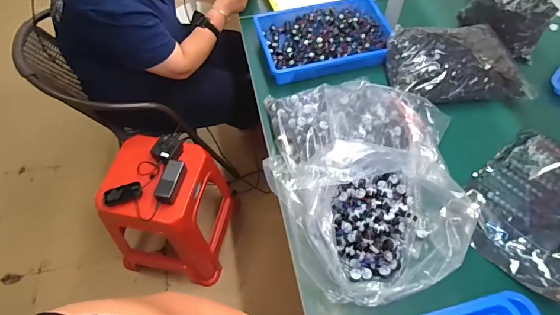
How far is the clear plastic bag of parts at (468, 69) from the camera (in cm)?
94.7
